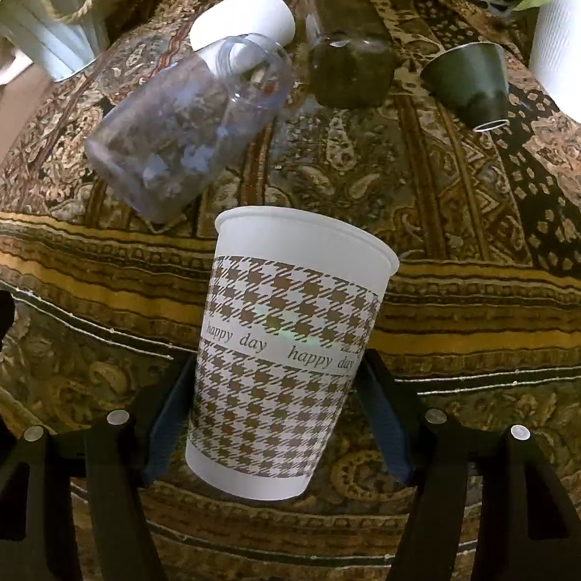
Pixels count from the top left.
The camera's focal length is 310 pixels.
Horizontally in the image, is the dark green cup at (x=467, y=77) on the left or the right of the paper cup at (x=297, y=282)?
right
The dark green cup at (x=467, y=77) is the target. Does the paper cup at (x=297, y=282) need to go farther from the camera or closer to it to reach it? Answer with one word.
farther
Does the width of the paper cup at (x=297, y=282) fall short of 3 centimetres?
Nope.
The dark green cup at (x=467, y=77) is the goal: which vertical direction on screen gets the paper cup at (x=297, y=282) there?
up
